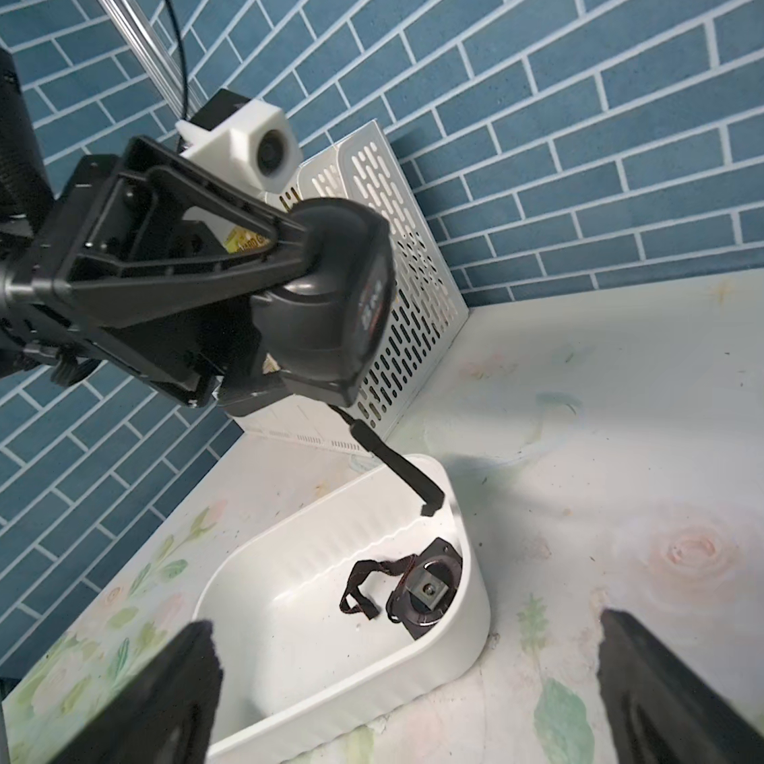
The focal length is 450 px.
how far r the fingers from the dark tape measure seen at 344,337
It measures 9.4 centimetres.

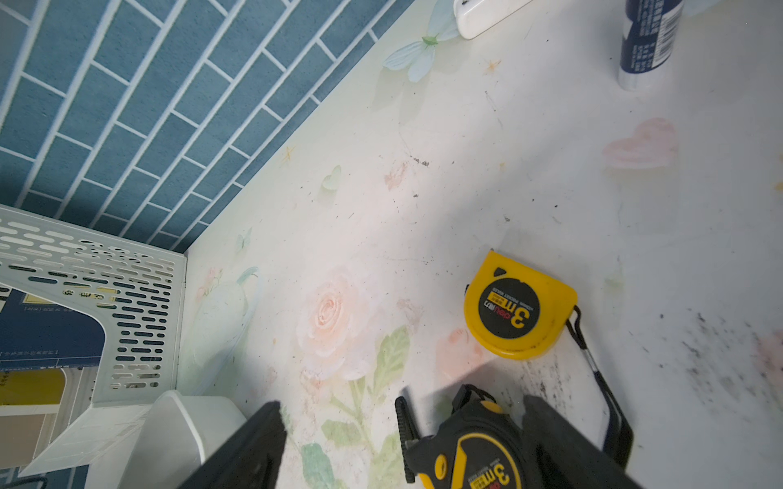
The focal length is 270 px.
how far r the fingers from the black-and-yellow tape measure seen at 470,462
It measures 8.5 centimetres.

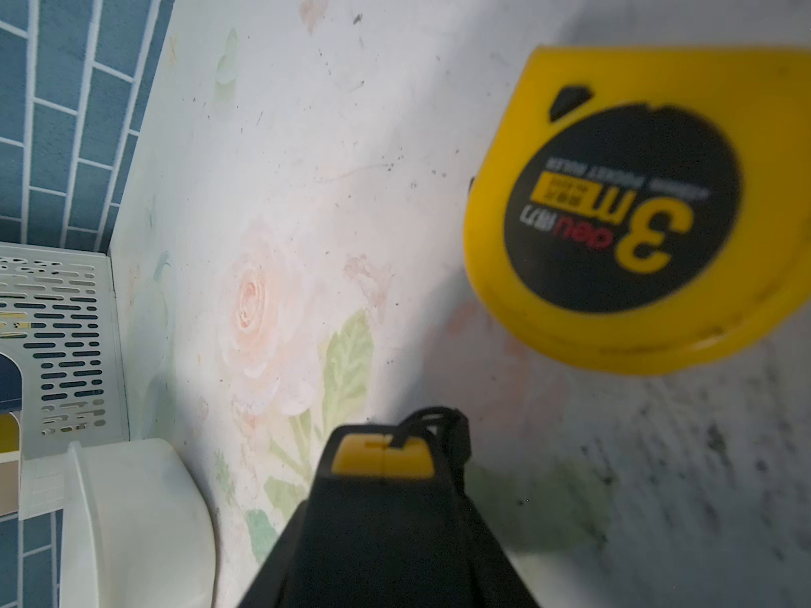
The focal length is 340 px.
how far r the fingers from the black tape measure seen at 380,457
It measures 2.6 centimetres.

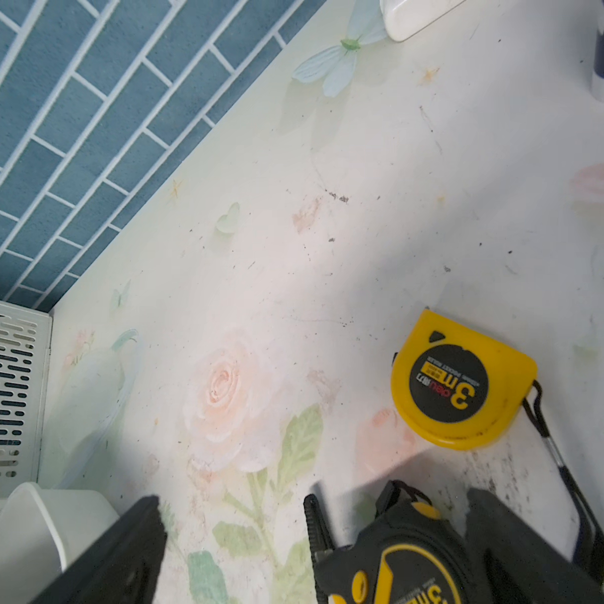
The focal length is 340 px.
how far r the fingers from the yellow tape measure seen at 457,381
It measures 9.7 centimetres.

